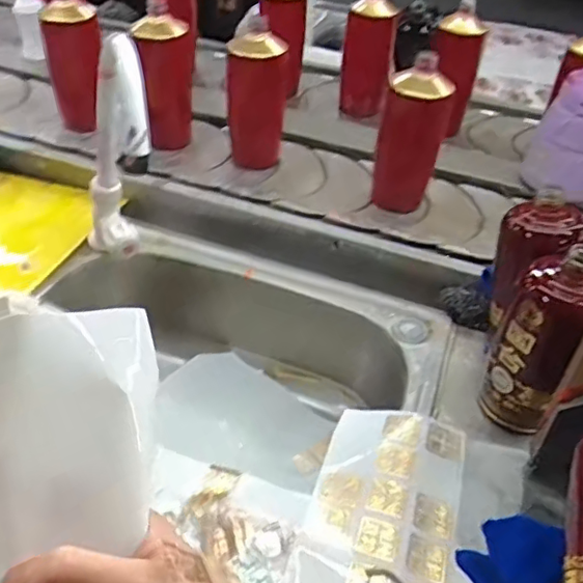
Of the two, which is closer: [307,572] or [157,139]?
[307,572]

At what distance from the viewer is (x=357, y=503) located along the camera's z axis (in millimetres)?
512

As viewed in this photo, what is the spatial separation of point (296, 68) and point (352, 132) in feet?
0.483

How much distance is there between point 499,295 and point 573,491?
0.236 meters

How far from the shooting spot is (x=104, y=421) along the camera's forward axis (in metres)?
0.289

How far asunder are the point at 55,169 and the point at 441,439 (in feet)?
2.101

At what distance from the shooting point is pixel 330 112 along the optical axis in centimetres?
109.0

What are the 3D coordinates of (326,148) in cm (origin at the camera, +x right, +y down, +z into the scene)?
(5.3, -21.8, 92.8)

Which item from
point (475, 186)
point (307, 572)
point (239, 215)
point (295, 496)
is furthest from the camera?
point (475, 186)

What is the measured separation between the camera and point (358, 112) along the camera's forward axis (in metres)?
1.065

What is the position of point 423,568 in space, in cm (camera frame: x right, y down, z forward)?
(10.4, 21.8, 47.7)

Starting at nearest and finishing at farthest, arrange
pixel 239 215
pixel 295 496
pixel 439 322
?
1. pixel 295 496
2. pixel 439 322
3. pixel 239 215

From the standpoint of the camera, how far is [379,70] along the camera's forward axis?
1.026 m

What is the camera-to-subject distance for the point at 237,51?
81.4cm

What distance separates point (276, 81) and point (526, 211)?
409 mm

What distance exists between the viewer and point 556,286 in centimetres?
50.8

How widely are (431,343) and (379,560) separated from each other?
0.882 ft

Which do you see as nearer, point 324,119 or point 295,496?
point 295,496

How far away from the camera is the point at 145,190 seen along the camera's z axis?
82.3 cm

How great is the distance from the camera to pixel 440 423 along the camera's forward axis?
59.2 centimetres

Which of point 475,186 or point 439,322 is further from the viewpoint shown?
point 475,186

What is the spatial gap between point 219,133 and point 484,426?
1.958 feet

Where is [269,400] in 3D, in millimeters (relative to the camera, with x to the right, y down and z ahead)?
(-29, 141, 779)
